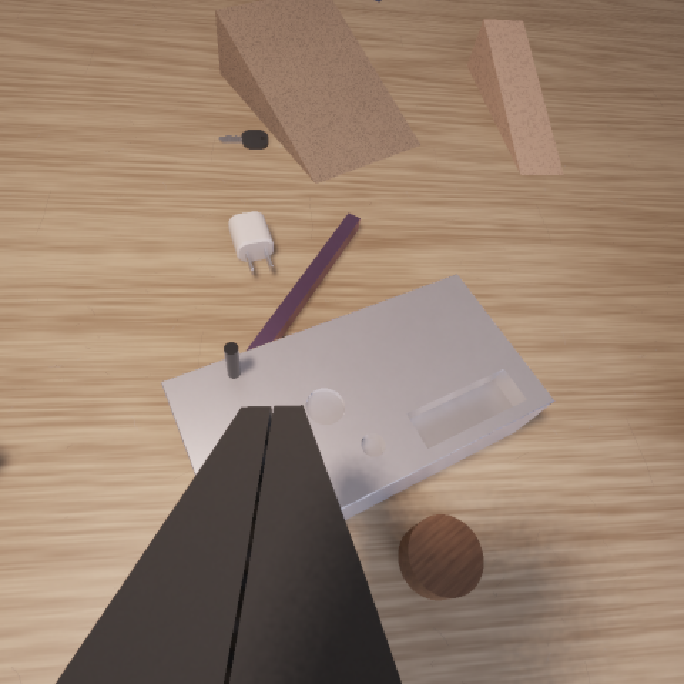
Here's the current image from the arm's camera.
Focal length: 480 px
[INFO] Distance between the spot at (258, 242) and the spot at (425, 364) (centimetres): 13.8
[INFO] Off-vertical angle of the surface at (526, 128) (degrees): 75
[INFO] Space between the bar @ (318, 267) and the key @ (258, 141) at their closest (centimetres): 10.1
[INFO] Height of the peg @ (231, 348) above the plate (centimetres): 2.4
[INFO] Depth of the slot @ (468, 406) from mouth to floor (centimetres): 1.3
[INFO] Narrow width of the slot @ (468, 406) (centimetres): 1.9
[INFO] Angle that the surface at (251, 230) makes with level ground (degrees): 0
